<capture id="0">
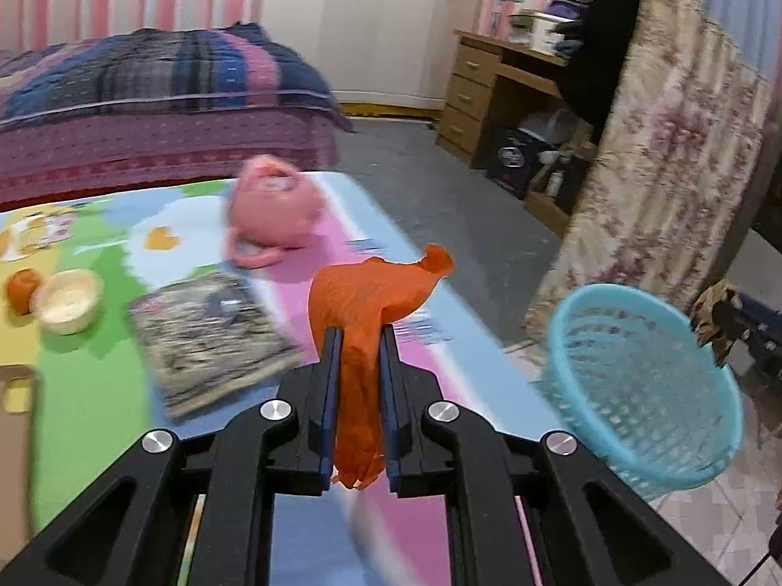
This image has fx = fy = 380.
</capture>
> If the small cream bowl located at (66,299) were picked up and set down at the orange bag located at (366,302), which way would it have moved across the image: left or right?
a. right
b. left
a
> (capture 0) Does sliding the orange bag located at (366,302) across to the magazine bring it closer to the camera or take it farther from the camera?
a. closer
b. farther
b
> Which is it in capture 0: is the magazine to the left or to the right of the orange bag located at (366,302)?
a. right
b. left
b
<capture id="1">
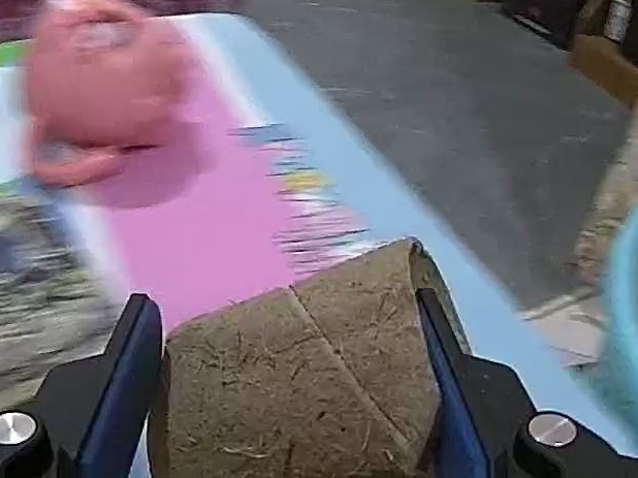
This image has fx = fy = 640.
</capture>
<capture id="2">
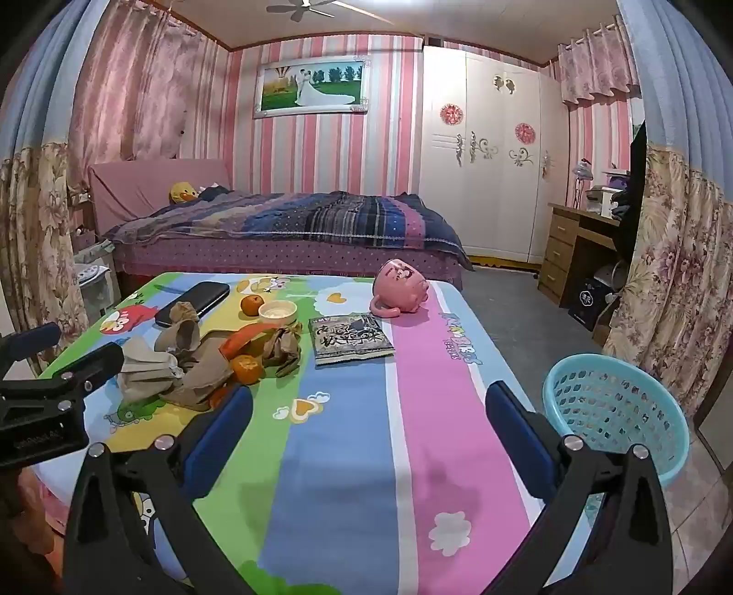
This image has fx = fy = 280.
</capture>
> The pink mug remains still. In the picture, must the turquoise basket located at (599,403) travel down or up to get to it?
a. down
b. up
b
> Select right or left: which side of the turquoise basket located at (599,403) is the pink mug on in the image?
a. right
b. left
b
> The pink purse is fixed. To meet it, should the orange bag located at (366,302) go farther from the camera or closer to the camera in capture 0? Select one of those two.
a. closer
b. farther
b
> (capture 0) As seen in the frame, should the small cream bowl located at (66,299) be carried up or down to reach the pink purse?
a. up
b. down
a
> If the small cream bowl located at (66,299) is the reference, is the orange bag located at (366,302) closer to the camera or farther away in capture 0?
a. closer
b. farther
a
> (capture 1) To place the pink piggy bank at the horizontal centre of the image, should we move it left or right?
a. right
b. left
a
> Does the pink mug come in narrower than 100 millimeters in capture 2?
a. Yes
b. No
a
